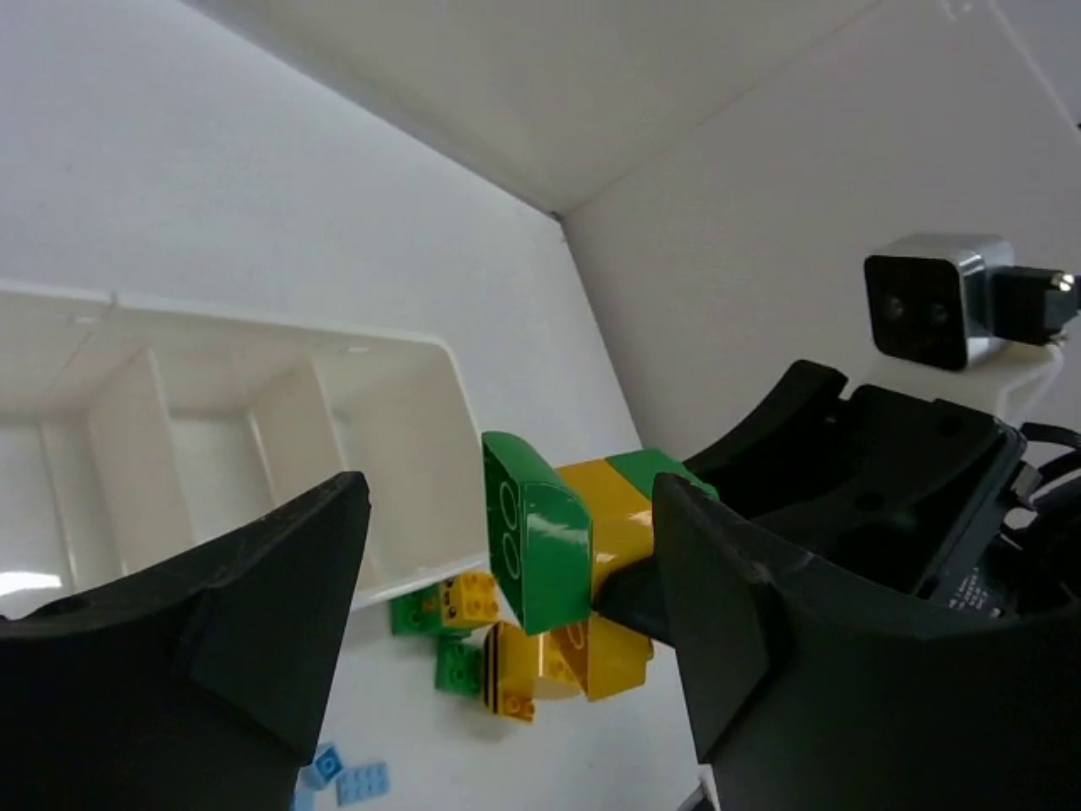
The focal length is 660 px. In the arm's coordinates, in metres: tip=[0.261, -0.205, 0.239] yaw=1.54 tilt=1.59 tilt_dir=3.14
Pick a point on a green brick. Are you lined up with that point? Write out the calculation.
Green brick: pixel (537, 519)
Going straight down, the gripper lands at: (84, 706)
Gap right in the image ~ 0.017 m
Gap up in the image ~ 0.004 m
Image right, in the arm's axes = (cos(yaw), sin(yaw)) = (cos(1.54), sin(1.54)) = (0.031, 1.000)
Image up, in the arm's axes = (-sin(yaw), cos(yaw)) = (-1.000, 0.031)
Move = gap right * image right + gap up * image up = 0.017 * (0.031, 1.000) + 0.004 * (-1.000, 0.031) = (-0.003, 0.017) m
New position = tip + move = (0.261, -0.205) + (-0.003, 0.017) = (0.258, -0.188) m
Length of the move = sqrt((-0.003)**2 + 0.017**2) = 0.017 m
Lined up (within 0.02 m)? 0.017 < 0.02, so yes
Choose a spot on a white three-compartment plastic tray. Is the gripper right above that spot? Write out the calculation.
White three-compartment plastic tray: pixel (162, 423)
Going straight down, the gripper lands at: (84, 706)
Gap right in the image ~ -0.035 m, after correcting for the viewing angle (in raw pixels, the point is right of the landing spot)
Gap up in the image ~ 0.092 m
Image right, in the arm's axes = (cos(yaw), sin(yaw)) = (cos(1.54), sin(1.54)) = (0.031, 1.000)
Image up, in the arm's axes = (-sin(yaw), cos(yaw)) = (-1.000, 0.031)
Move = gap right * image right + gap up * image up = -0.035 * (0.031, 1.000) + 0.092 * (-1.000, 0.031) = (-0.093, -0.032) m
New position = tip + move = (0.261, -0.205) + (-0.093, -0.032) = (0.168, -0.237) m
Length of the move = sqrt((-0.093)**2 + (-0.032)**2) = 0.098 m
Lined up (within 0.02 m)? 0.098 >= 0.02, so no
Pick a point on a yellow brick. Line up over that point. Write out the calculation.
Yellow brick: pixel (467, 595)
Going straight down, the gripper lands at: (84, 706)
Gap right in the image ~ 0.166 m
Gap up in the image ~ 0.097 m
Image right, in the arm's axes = (cos(yaw), sin(yaw)) = (cos(1.54), sin(1.54)) = (0.031, 1.000)
Image up, in the arm's axes = (-sin(yaw), cos(yaw)) = (-1.000, 0.031)
Move = gap right * image right + gap up * image up = 0.166 * (0.031, 1.000) + 0.097 * (-1.000, 0.031) = (-0.092, 0.169) m
New position = tip + move = (0.261, -0.205) + (-0.092, 0.169) = (0.169, -0.036) m
Length of the move = sqrt((-0.092)**2 + 0.169**2) = 0.192 m
Lined up already (within 0.02 m)? 0.192 >= 0.02, so no
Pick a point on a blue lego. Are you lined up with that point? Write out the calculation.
Blue lego: pixel (365, 781)
Going straight down, the gripper lands at: (84, 706)
Gap right in the image ~ 0.147 m
Gap up in the image ~ -0.003 m
Image right, in the arm's axes = (cos(yaw), sin(yaw)) = (cos(1.54), sin(1.54)) = (0.031, 1.000)
Image up, in the arm's axes = (-sin(yaw), cos(yaw)) = (-1.000, 0.031)
Move = gap right * image right + gap up * image up = 0.147 * (0.031, 1.000) + (-0.003) * (-1.000, 0.031) = (0.008, 0.147) m
New position = tip + move = (0.261, -0.205) + (0.008, 0.147) = (0.269, -0.058) m
Length of the move = sqrt(0.008**2 + 0.147**2) = 0.147 m
Lined up (within 0.02 m)? 0.147 >= 0.02, so no
